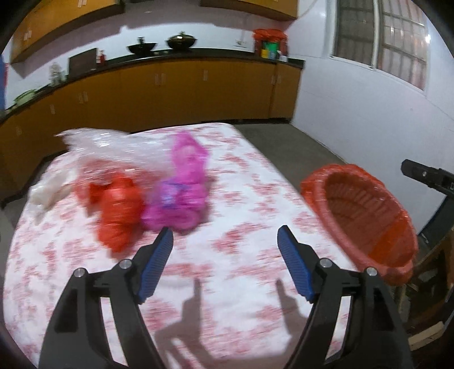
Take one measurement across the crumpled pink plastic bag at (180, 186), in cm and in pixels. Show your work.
Actual size ~ 6.0 cm
Endpoints: (164, 179), (208, 198)
Size in pixels = sqrt((208 - 164)**2 + (198 - 179)**2) = 48 px
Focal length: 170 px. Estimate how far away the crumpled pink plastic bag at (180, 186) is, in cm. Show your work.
Distance from the camera = focal length * actual size / size in pixels = 170 * 6.0 / 48 = 21.2 cm
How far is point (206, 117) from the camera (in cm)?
164.3
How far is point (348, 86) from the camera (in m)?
1.116
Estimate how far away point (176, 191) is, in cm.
19.5
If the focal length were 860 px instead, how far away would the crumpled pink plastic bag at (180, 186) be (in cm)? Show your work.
Distance from the camera = focal length * actual size / size in pixels = 860 * 6.0 / 48 = 107.5 cm
